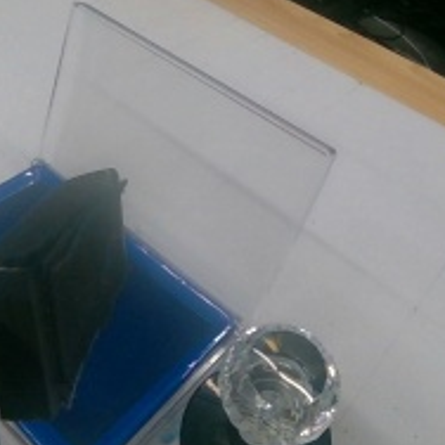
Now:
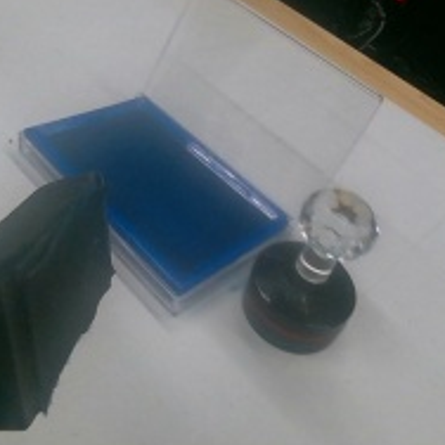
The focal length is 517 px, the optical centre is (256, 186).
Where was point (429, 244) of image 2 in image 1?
[435, 300]
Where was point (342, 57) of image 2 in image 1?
[312, 35]
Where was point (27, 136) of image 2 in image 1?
out of view
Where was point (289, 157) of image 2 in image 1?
[228, 232]
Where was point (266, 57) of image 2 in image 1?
[175, 102]
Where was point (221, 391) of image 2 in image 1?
out of view
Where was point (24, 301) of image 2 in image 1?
on the gripper
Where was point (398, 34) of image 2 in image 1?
out of view
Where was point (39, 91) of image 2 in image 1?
out of view
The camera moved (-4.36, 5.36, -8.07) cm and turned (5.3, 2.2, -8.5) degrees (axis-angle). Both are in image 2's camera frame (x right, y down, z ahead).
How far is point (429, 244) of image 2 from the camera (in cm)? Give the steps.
Match in image 1: (435, 300)
Lens distortion: small
Without the rotation = (435, 300) rotated by (-5.3, -2.2, 8.5) degrees = (395, 374)
Parallax in y = 374 − 244 = 130 px
Pixels from centre = 374 − 186 = 188 px
Depth = (focal length × move down − pixels from centre × move ahead) / parallax = (517 × 5.36 − 188 × (-8.07)) / 130 = (2771.12 − (-1517.16)) / 130 = 4288.28 / 130 = 33.0 cm
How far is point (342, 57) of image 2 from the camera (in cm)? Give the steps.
Match in image 1: (312, 35)
Lens distortion: small
Without the rotation = (312, 35) rotated by (-5.3, -2.2, 8.5) degrees = (309, 94)
Parallax in y = 94 − 57 = 37 px
Pixels from centre = 94 − 186 = -92 px
Depth = (focal length × move down − pixels from centre × move ahead) / parallax = (517 × 5.36 − (-92) × (-8.07)) / 37 = (2771.12 − 742.44) / 37 = 2028.68 / 37 = 54.8 cm
